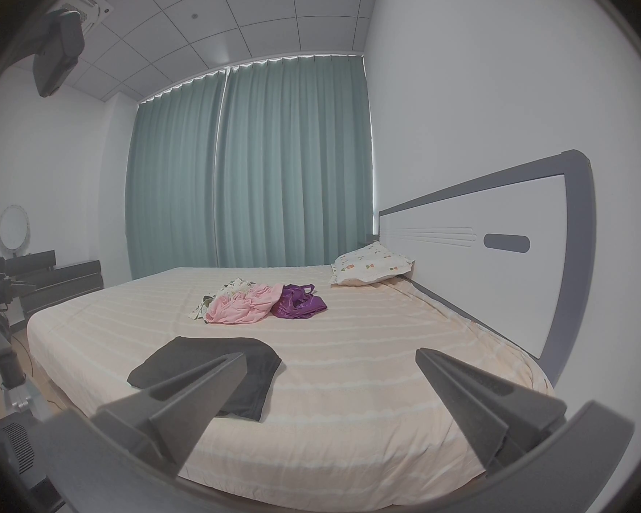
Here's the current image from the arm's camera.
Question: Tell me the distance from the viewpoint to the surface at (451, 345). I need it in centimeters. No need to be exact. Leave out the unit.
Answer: 39

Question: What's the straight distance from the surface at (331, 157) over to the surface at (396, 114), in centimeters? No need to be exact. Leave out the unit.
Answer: 88

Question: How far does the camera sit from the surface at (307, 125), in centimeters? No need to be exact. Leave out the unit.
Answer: 176

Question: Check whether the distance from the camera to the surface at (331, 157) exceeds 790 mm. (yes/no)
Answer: yes

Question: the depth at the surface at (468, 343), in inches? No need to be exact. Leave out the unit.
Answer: 15

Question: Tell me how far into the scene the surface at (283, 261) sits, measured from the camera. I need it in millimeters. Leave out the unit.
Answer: 1957

